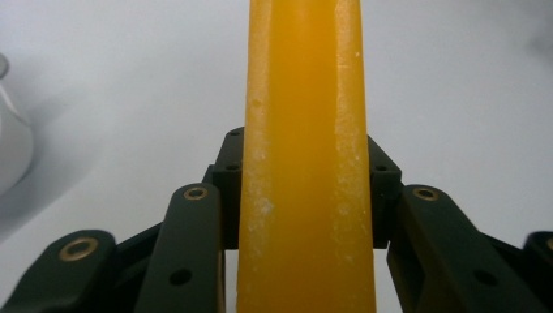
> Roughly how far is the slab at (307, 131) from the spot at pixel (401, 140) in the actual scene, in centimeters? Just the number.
19.0
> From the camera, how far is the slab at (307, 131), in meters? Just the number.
0.075
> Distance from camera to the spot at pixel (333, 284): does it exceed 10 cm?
no
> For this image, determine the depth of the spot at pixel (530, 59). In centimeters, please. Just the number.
28.7
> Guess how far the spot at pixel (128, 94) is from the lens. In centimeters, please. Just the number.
22.1
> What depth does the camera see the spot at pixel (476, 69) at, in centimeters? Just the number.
27.4
